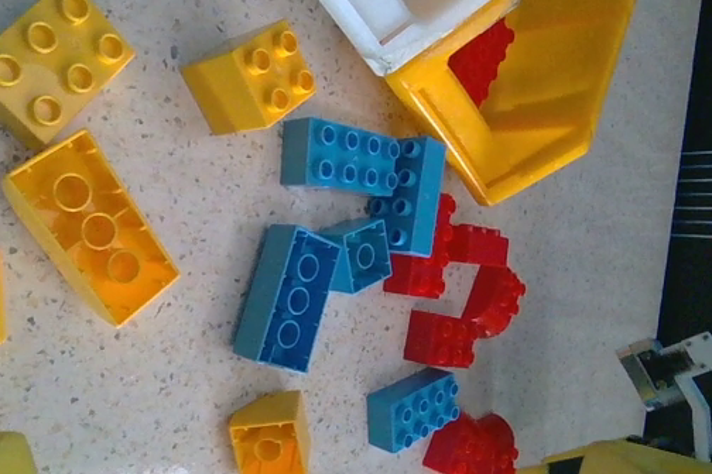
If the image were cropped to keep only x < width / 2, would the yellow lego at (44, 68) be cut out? no
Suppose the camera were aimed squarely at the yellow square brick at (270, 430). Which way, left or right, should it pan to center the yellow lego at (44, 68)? left
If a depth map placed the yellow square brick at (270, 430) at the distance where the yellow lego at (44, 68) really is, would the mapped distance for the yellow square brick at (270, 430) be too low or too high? too low
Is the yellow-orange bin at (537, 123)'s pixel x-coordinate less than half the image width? no
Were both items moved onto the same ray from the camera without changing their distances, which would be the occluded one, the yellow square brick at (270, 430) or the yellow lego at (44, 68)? the yellow square brick
